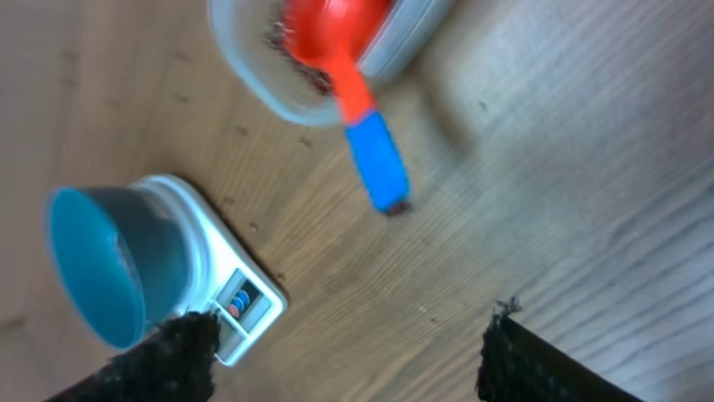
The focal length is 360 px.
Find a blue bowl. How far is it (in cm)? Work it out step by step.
Pixel: (142, 279)
Endpoints: (77, 189), (160, 321)
Span in the image = sqrt((160 - 77)^2 + (321 - 189)^2) = 156 px
Actual span: about 13.9 cm
Distance = focal length * actual span / span in the image = 360 * 13.9 / 156 = 32.1 cm
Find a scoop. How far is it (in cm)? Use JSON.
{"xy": [330, 26], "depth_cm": 21.8}
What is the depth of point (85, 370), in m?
0.731
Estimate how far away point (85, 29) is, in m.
0.429
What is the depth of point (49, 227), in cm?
36.6
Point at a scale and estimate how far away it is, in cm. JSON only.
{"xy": [231, 289], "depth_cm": 36.9}
